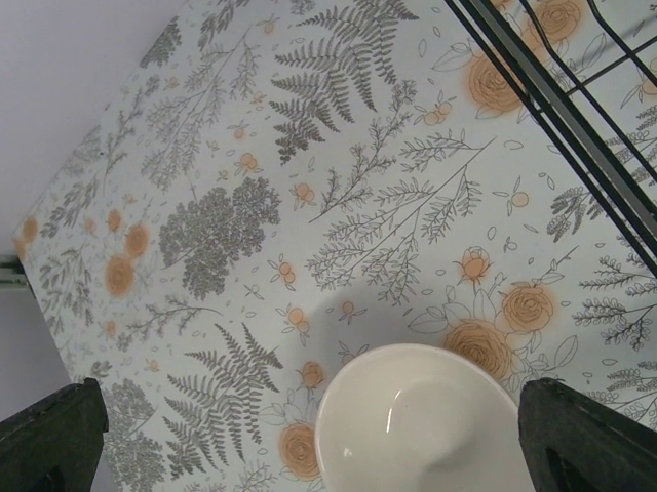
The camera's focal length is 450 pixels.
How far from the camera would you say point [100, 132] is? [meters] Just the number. 0.438
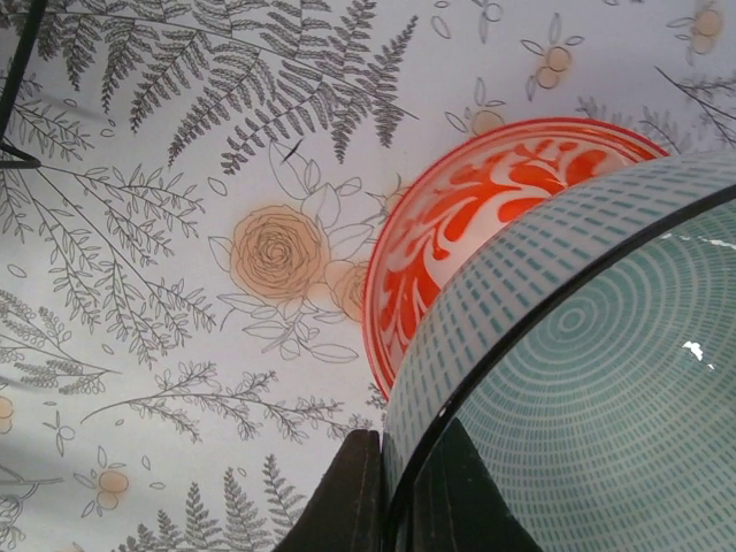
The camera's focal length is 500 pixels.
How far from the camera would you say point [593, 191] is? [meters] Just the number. 0.082
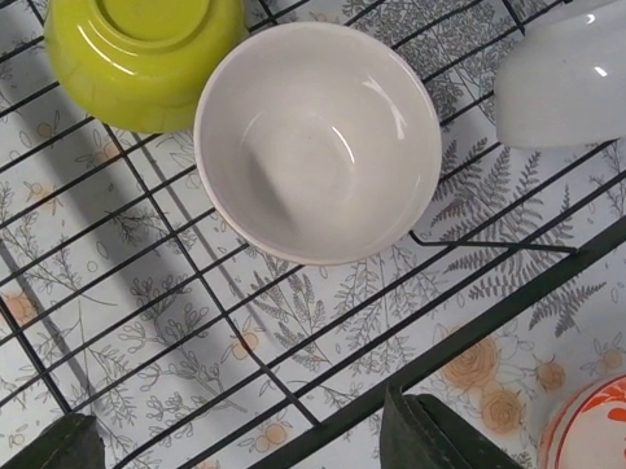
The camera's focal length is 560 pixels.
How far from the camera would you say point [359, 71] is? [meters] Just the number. 0.286
